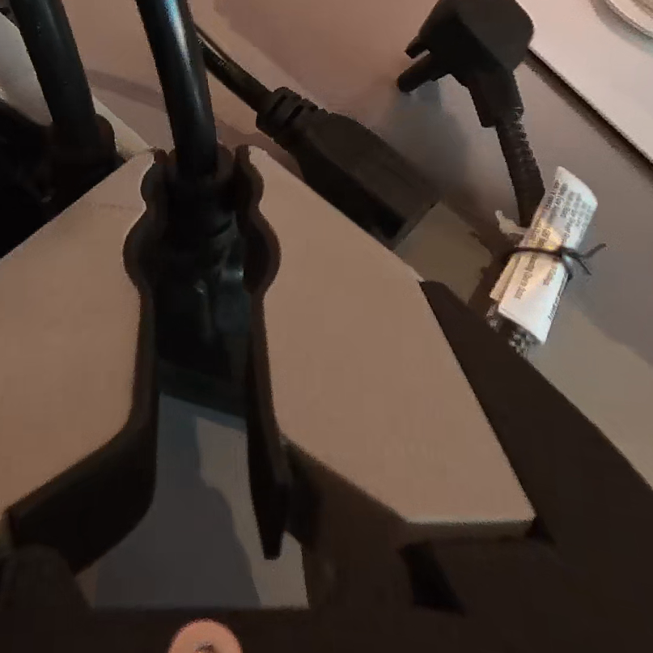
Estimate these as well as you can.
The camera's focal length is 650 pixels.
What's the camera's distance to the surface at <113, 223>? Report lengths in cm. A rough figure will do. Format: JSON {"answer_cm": 10}
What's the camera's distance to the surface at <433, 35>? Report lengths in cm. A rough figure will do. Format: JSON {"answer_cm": 21}
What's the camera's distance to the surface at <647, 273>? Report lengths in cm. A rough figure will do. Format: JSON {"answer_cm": 23}
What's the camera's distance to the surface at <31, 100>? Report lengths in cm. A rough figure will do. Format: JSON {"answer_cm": 13}
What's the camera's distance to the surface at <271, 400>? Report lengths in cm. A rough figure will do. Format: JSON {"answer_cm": 8}
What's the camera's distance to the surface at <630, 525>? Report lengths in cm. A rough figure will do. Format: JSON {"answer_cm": 7}
